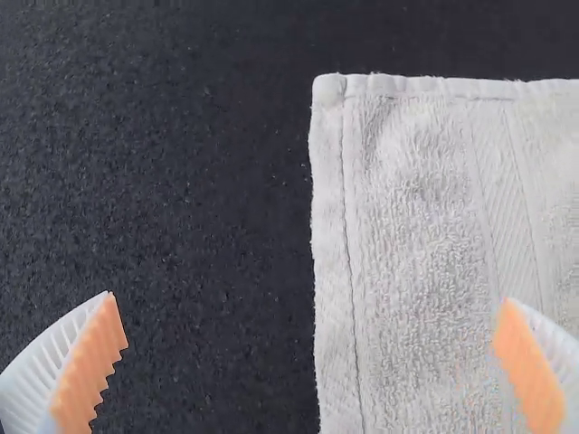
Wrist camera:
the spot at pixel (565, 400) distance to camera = 8.4cm.
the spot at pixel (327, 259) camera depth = 17.6cm.
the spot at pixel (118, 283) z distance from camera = 17.8cm.
